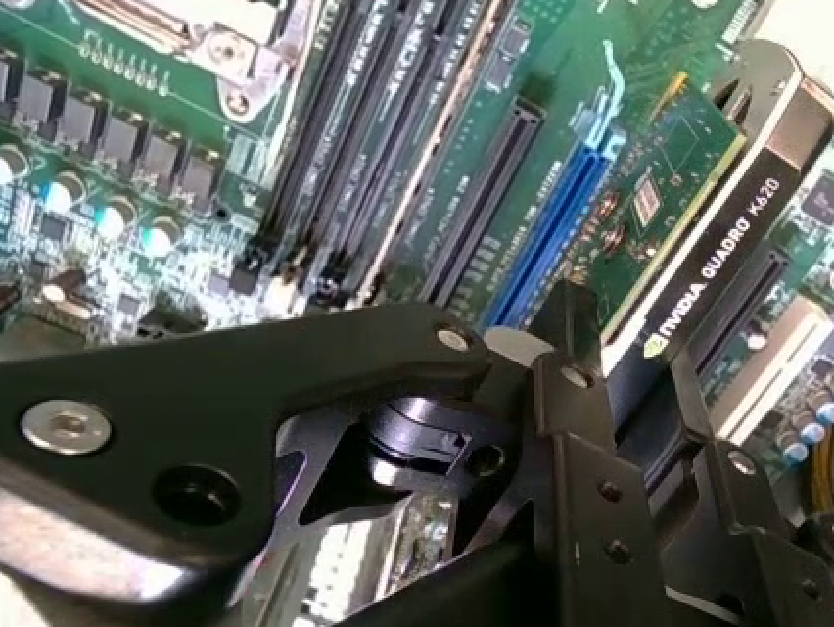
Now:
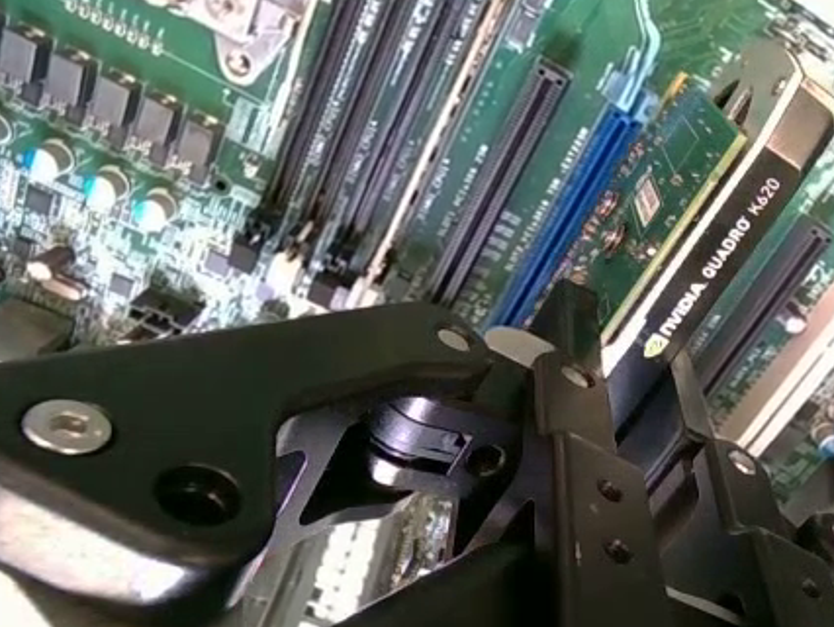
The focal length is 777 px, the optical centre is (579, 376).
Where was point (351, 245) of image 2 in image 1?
[342, 269]
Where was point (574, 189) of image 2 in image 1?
[549, 216]
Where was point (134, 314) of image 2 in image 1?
[141, 332]
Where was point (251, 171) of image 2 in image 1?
[250, 200]
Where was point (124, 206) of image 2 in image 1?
[132, 233]
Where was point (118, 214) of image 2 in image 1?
[126, 240]
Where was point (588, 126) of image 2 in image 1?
[561, 159]
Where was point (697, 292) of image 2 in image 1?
moved
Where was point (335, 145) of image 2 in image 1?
[328, 177]
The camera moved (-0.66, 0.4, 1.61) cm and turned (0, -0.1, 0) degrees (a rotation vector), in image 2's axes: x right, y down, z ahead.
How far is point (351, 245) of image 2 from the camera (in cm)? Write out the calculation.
In image 1: (342, 269)
Lens distortion: small
Corrected for the turn = (342, 269) rotated by (0, 0.1, 0) degrees = (343, 269)
Disparity in y = 269 − 245 = 24 px
Pixels from centre = 269 − 376 = -107 px
Depth = (focal length × move down − pixels from centre × move ahead) ÷ disparity = (777 × 0.4 − (-107) × 1.61) ÷ 24 = (310.8 − (-172.27)) ÷ 24 = 483.07 ÷ 24 = 20.1 cm
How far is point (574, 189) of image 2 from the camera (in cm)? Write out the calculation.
In image 1: (549, 216)
Lens distortion: small
Corrected for the turn = (549, 216) rotated by (0, 0.1, 0) degrees = (550, 216)
Disparity in y = 216 − 189 = 27 px
Pixels from centre = 216 − 376 = -160 px
Depth = (focal length × move down − pixels from centre × move ahead) ÷ disparity = (777 × 0.4 − (-160) × 1.61) ÷ 27 = (310.8 − (-257.6)) ÷ 27 = 568.4 ÷ 27 = 21.1 cm
